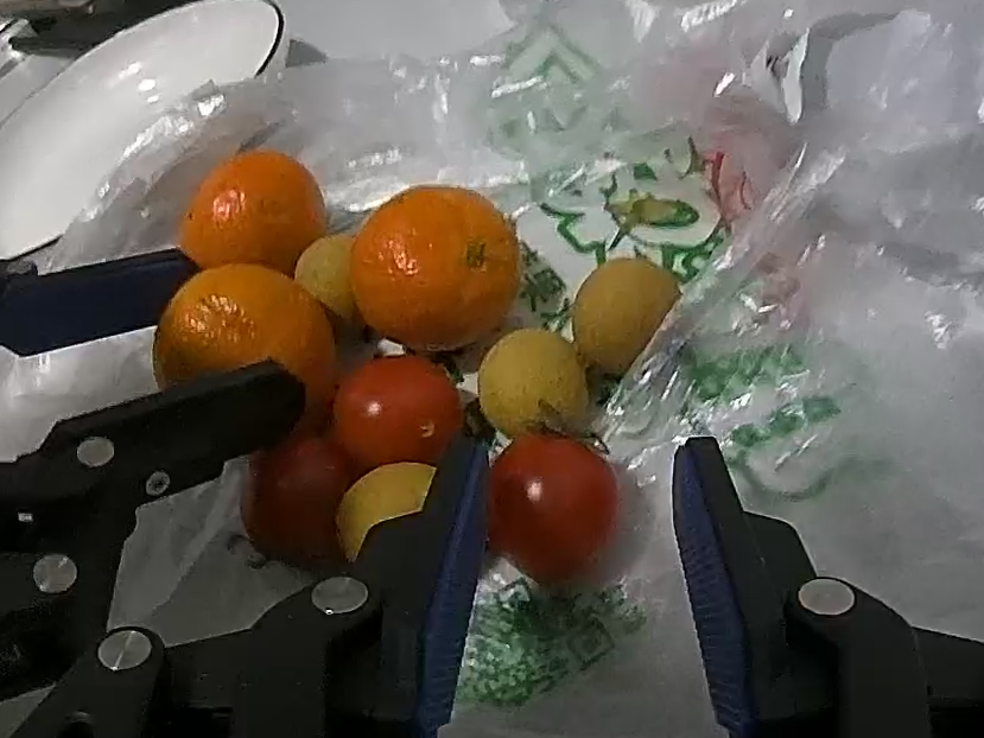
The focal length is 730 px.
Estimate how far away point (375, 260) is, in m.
0.162
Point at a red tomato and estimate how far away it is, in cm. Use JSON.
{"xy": [552, 494], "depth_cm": 12.6}
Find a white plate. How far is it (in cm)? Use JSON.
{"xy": [64, 140], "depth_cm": 28.9}
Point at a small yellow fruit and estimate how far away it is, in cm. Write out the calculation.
Pixel: (532, 387)
Edges: (478, 388), (583, 374)
Span in the image = sqrt((583 - 478)^2 + (388 - 374)^2) = 106 px
Physical span: about 2.2 cm
Depth = focal length * physical span / span in the image = 730 * 2.2 / 106 = 15.2 cm
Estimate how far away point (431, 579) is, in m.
0.083
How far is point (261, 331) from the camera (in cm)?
14.6
